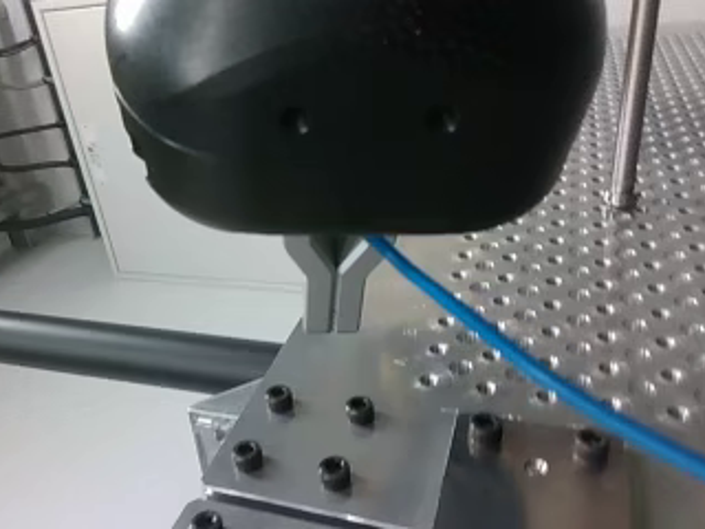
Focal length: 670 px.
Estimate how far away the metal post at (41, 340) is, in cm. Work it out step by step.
Actual size ≈ 2.7 cm
Endpoints: (38, 367), (44, 316)
Size in pixels = √((44 − 38)² + (367 − 316)²) = 51 px
Depth = focal length × actual size ÷ size in pixels = 670 × 2.7 ÷ 51 = 35.5 cm
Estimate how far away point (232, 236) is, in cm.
163.3
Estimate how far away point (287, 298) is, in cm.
163.9
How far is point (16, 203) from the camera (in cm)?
204.2
